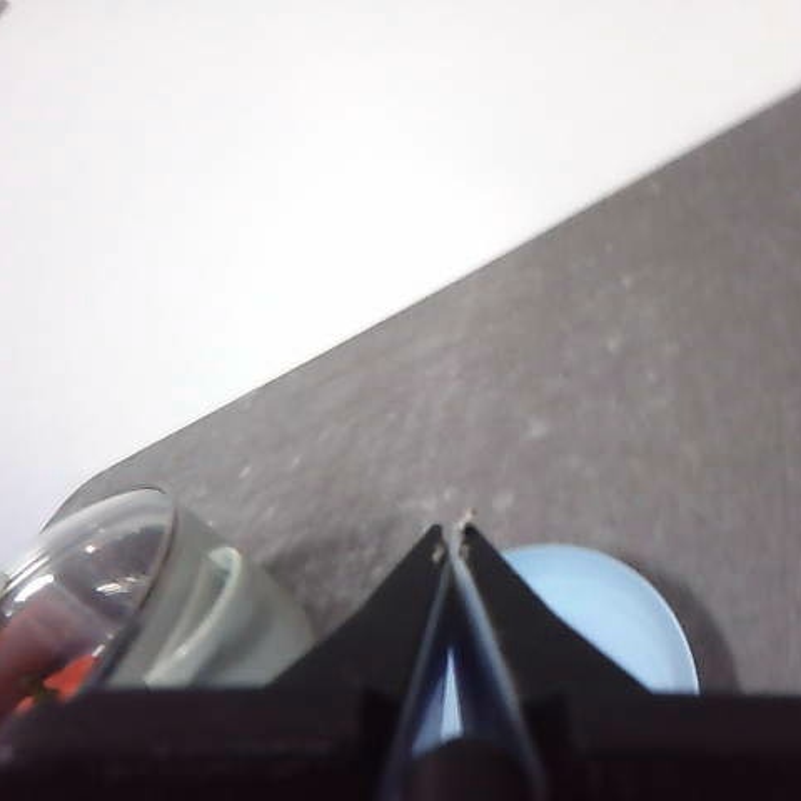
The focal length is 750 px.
**Question:** how far sideways is the lid at pixel (69, 601) from the tool tip
(Unit: centimetres) Leave out the unit. Use signs: + is left.
**Answer:** +24.0

**Question:** What's the remaining forward stroke to the lid at pixel (69, 601)? (Unit: centimetres) Leave out the unit.
**Answer:** 28.3

**Question:** wrist camera vertical offset from the tool axis to the lid at pixel (69, 601)
(Unit: centimetres) Leave out the unit. Count up as positive.
**Answer:** -21.9

